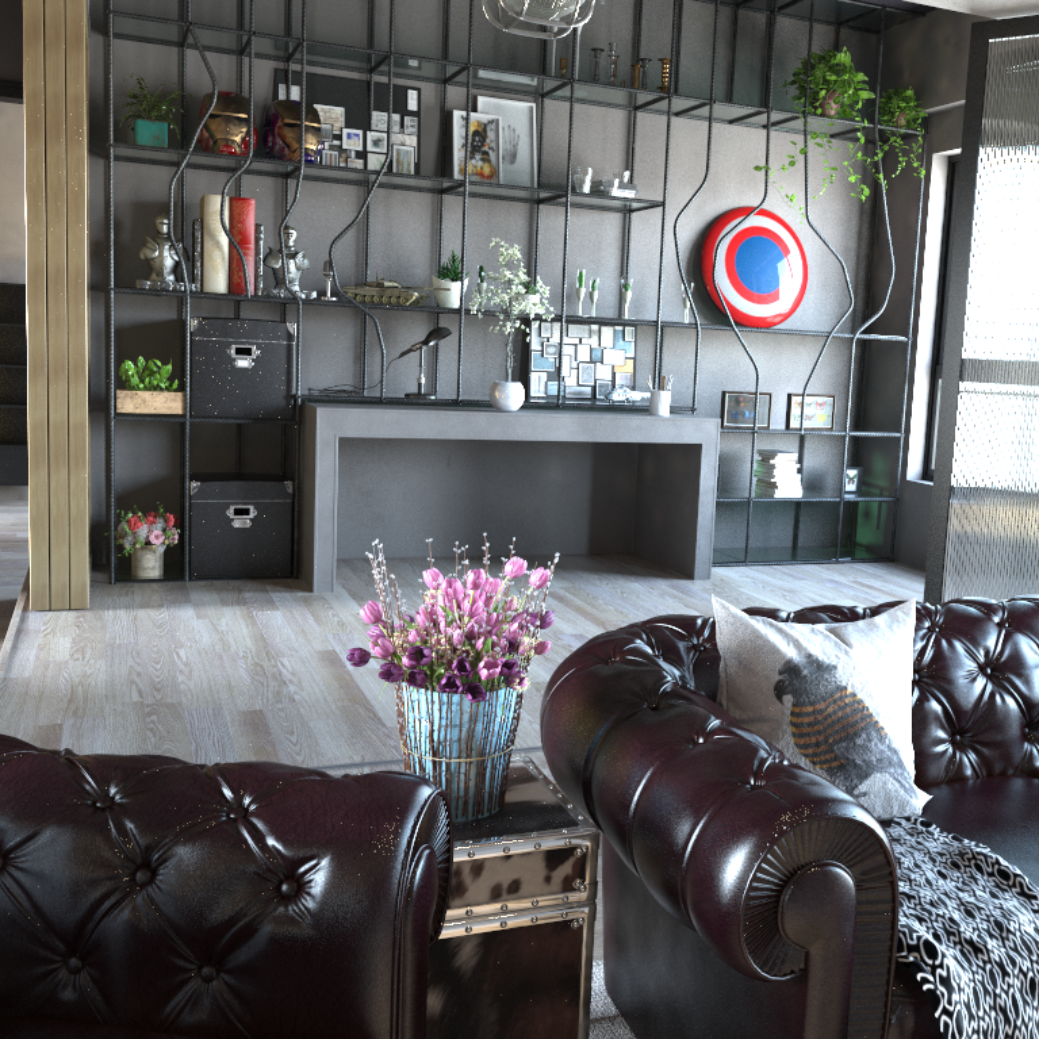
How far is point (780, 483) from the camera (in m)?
7.266
